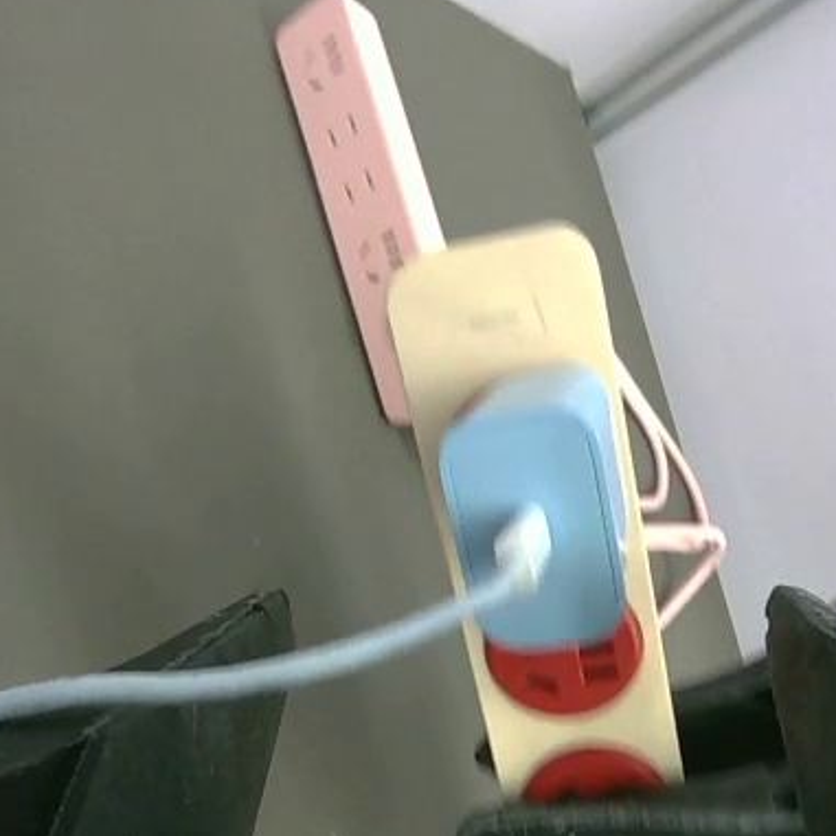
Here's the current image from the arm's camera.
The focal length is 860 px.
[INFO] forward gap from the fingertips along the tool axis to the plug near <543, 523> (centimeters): 0.6
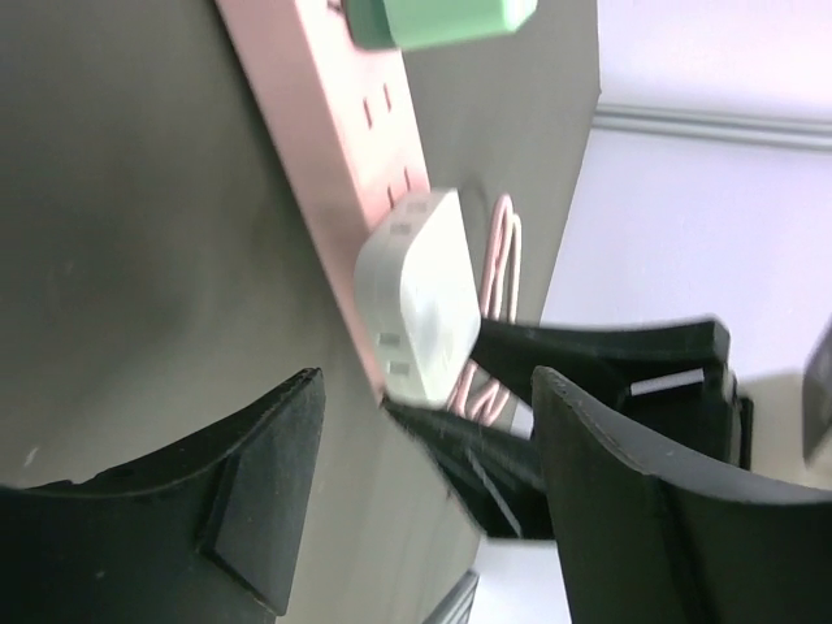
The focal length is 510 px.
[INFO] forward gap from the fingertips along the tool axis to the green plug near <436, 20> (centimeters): 5.5
